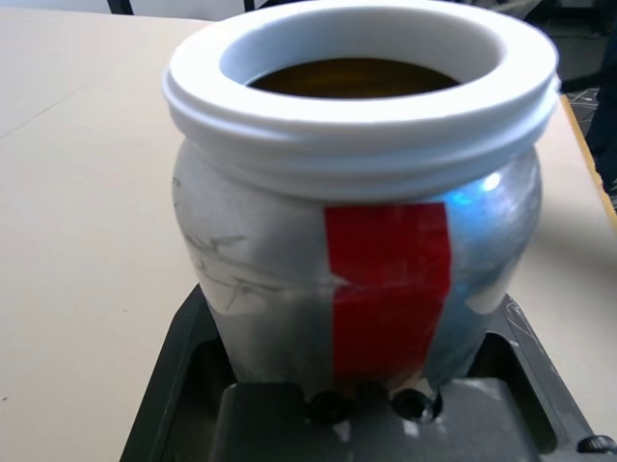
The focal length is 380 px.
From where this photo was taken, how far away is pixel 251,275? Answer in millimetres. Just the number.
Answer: 60
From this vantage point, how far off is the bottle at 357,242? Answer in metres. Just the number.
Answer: 0.056
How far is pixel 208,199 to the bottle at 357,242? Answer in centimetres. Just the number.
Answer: 2.4
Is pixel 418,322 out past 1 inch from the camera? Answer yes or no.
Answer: yes
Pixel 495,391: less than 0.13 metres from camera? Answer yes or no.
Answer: yes
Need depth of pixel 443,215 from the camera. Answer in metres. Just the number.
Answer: 0.056
